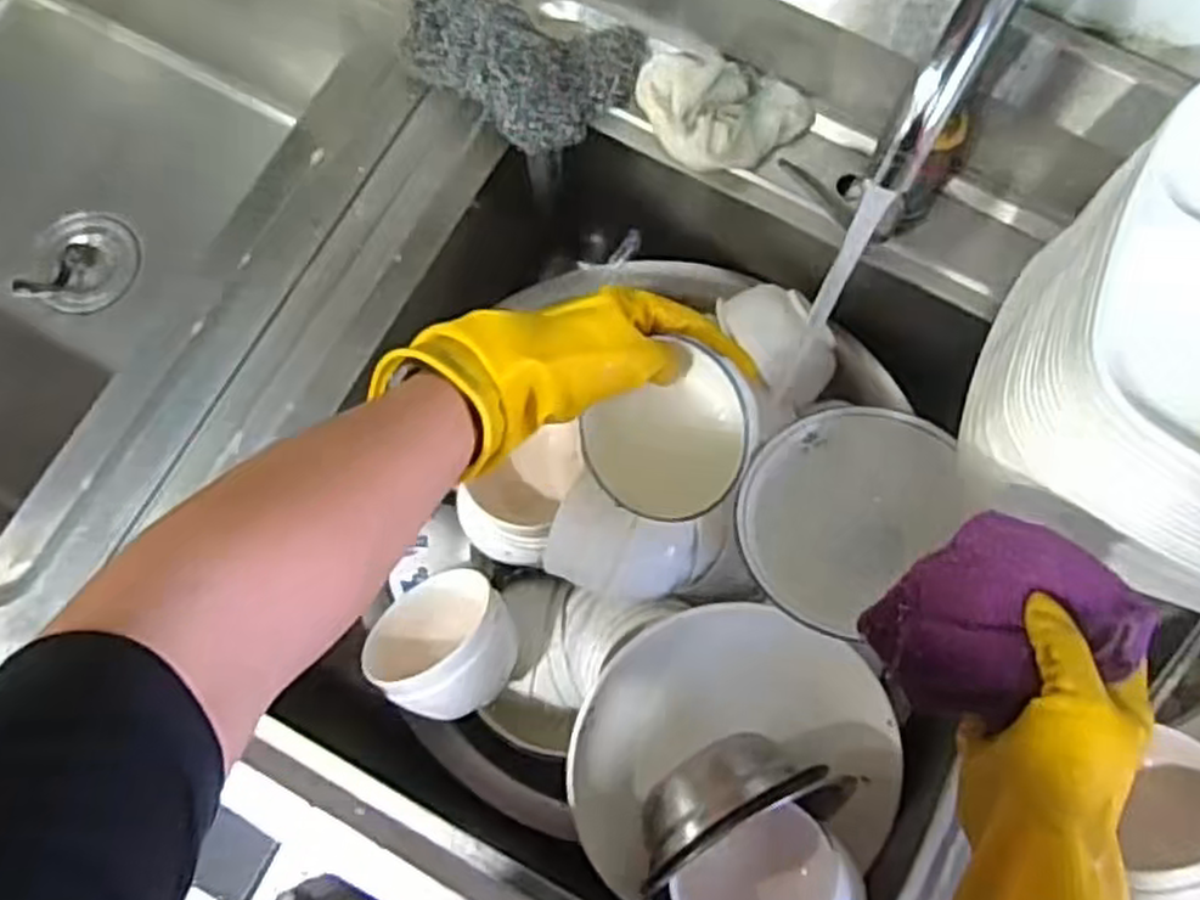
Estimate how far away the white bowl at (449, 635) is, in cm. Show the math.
Opposite edges: (361, 649), (518, 648)
Physical size: about 12.3 cm
Apparent size = sqrt((518 - 361)^2 + (649 - 648)^2) = 157 px
Focal length: about 920 px
Depth = focal length * physical size / apparent size = 920 * 12.3 / 157 = 72.1 cm
